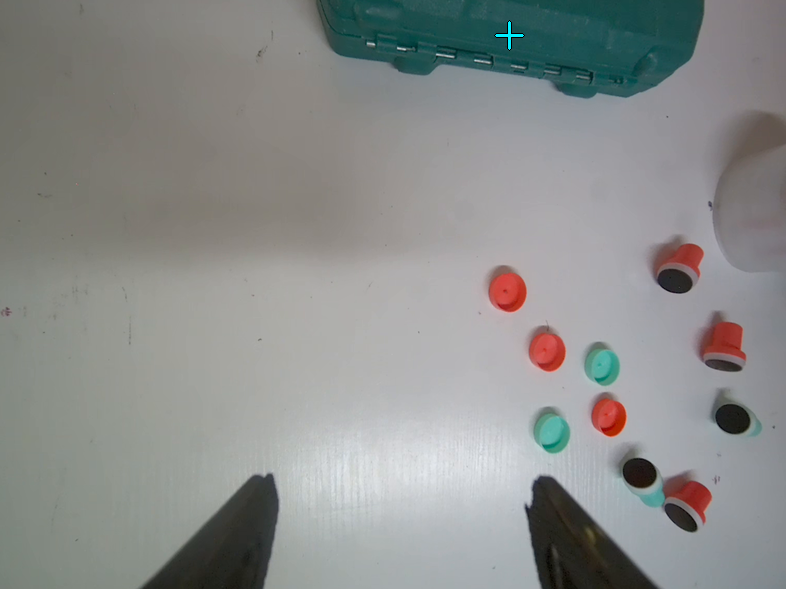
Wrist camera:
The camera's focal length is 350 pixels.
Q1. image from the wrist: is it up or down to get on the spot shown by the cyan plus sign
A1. In the picture, up.

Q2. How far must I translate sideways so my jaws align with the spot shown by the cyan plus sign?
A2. Maybe 6.2 cm to the right.

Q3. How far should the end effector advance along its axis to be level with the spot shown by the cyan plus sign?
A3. Around 18.2 cm forward.

